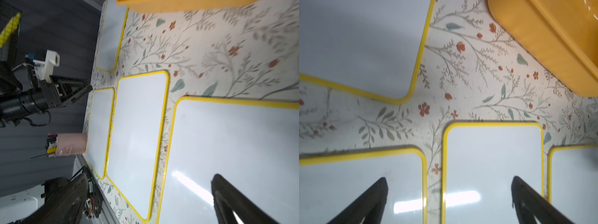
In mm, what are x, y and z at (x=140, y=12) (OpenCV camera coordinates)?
(-23, -247, 332)

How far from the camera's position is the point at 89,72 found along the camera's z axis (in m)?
0.67

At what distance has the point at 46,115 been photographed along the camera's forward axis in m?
0.60

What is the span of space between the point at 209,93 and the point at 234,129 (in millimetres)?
58

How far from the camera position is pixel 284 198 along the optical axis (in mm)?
126

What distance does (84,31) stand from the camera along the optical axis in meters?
0.62

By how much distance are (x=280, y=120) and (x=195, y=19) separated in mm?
196

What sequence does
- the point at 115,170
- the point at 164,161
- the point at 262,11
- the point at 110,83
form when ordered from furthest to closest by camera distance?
the point at 110,83, the point at 115,170, the point at 164,161, the point at 262,11

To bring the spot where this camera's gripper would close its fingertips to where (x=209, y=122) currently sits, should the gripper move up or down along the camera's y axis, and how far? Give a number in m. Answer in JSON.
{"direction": "up", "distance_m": 0.034}

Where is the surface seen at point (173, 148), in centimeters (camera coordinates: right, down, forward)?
(4.4, 6.3, 23.0)

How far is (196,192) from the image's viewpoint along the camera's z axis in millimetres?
192

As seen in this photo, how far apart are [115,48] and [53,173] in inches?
26.76

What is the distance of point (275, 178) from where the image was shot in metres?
0.13

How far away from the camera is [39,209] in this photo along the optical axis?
69 millimetres

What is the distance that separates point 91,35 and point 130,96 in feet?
1.61

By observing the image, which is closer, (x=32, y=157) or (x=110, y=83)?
(x=110, y=83)

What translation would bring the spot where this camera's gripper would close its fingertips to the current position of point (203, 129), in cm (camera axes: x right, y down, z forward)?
(8.1, -2.4, 9.7)

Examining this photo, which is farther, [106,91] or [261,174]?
[106,91]

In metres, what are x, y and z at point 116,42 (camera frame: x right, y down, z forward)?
(-0.121, -0.237, 0.458)

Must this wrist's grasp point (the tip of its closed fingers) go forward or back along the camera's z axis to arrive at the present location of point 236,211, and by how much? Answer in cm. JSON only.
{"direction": "back", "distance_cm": 3.3}

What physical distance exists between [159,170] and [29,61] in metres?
0.39

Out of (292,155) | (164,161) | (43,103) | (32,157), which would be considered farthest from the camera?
(32,157)

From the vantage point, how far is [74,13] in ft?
1.90

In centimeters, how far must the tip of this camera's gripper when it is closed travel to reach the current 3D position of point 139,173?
21.8

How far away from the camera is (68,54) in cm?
60.2

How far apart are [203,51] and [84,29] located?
25.43 inches

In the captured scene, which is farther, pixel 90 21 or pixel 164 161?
pixel 90 21
